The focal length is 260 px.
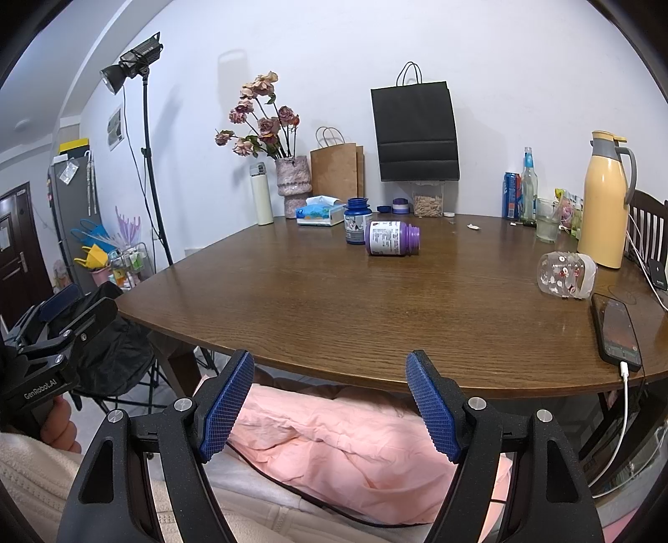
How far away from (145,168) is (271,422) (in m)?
1.834

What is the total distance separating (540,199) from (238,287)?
2.501 feet

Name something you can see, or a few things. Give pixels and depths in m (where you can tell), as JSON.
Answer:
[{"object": "black smartphone", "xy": [616, 329]}, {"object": "purple bottle", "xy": [390, 238], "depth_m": 0.450}, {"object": "cup", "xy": [565, 275]}]

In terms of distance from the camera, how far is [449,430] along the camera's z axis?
6.2 centimetres

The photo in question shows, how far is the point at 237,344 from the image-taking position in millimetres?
275

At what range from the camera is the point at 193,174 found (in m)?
1.167

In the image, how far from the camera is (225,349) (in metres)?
0.273

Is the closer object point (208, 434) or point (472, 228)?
point (208, 434)

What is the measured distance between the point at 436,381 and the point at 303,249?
516 mm

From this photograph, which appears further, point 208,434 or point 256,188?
point 256,188

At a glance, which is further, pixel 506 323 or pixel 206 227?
pixel 206 227

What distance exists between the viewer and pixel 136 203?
1.467 metres

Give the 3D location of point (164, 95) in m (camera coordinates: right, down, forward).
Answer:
(-1.011, -1.145, 0.998)

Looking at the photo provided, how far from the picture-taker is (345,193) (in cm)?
85.2

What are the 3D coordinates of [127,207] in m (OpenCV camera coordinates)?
(-1.659, -0.615, 1.540)

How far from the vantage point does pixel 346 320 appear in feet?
0.984

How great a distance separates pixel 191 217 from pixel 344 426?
4.758 ft

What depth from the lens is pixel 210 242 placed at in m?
1.326
